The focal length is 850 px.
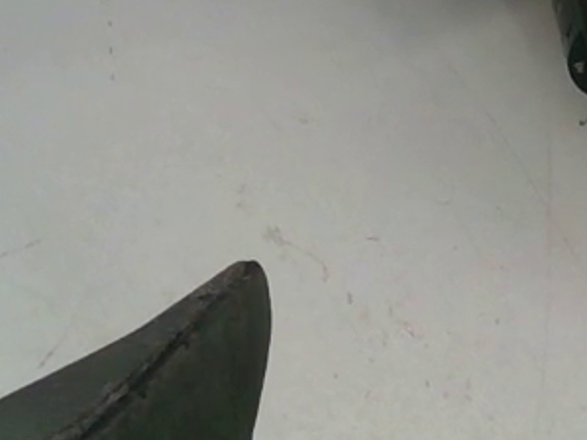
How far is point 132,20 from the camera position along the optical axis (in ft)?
1.525

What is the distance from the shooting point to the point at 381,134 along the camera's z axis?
0.496 m

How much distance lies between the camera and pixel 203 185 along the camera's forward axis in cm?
45.1

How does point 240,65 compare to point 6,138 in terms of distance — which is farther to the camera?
point 240,65

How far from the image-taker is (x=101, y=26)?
0.459m

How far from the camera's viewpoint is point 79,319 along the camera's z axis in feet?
1.356

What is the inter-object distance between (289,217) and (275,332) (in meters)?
0.063

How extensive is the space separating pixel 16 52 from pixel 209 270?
14.1cm

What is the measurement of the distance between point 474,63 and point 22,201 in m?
0.281

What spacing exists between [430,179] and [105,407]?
0.421 m

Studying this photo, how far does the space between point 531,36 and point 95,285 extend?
0.328 metres

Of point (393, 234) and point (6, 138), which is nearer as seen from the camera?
point (6, 138)

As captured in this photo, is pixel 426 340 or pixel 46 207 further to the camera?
pixel 426 340

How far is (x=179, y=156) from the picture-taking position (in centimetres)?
45.1

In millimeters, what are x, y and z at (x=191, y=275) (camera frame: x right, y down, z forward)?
(-48, 27, 435)

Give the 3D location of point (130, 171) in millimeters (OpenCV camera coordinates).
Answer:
(-78, -24, 441)

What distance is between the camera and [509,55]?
54.6 centimetres

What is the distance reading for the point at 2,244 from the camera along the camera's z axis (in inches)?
16.24

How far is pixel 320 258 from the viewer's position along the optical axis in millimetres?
460

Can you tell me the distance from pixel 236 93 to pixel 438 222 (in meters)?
0.137

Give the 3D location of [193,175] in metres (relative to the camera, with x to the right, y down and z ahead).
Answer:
(-0.049, -0.023, 0.451)
